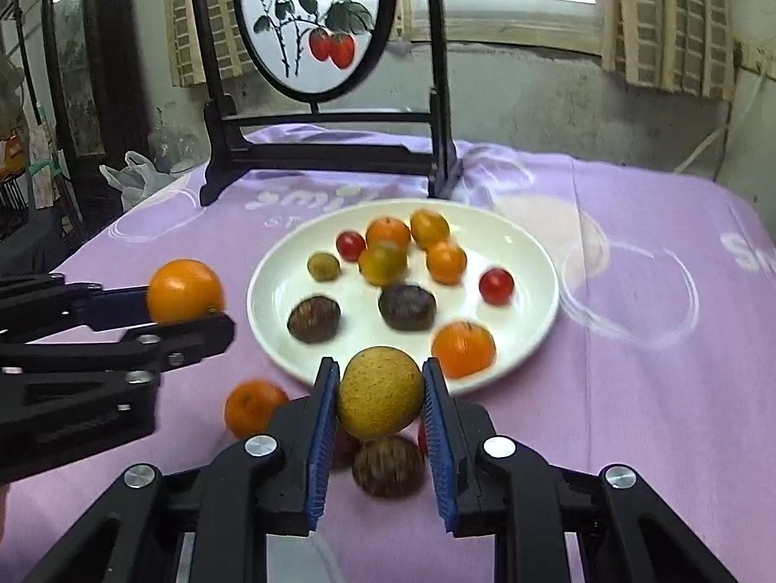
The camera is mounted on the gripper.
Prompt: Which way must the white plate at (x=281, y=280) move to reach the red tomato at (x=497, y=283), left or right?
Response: right

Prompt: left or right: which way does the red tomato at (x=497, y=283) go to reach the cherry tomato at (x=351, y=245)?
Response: left

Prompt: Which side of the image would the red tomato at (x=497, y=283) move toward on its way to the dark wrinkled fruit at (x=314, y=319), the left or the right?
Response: left

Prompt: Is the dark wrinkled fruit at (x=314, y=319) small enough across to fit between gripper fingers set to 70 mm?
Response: yes

